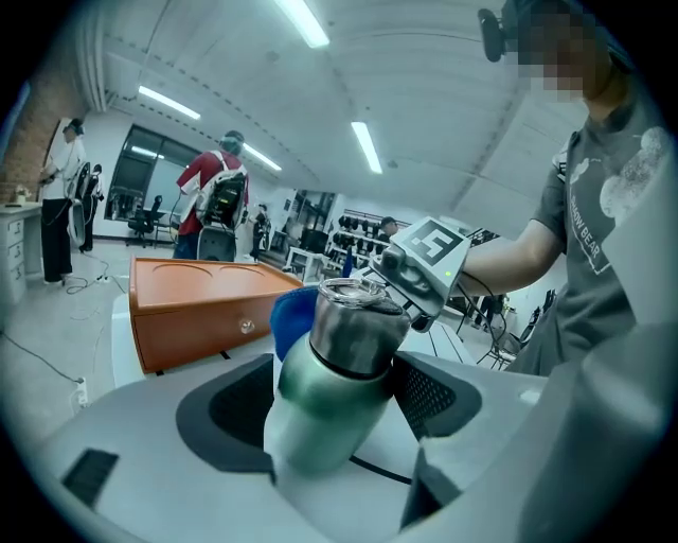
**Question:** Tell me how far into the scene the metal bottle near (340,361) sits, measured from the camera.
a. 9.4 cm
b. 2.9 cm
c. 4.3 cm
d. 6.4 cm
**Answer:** d.

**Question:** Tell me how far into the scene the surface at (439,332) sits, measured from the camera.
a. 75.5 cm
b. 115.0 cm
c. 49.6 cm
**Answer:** c.

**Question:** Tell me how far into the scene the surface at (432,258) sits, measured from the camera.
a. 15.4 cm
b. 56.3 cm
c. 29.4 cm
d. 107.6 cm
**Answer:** a.

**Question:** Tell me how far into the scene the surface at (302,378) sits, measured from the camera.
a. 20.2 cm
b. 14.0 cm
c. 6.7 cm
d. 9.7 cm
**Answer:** c.

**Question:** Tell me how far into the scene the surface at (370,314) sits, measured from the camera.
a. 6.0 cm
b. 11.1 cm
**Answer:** a.

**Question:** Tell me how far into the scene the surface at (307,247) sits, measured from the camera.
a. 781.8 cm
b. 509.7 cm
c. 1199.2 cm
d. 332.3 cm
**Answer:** d.

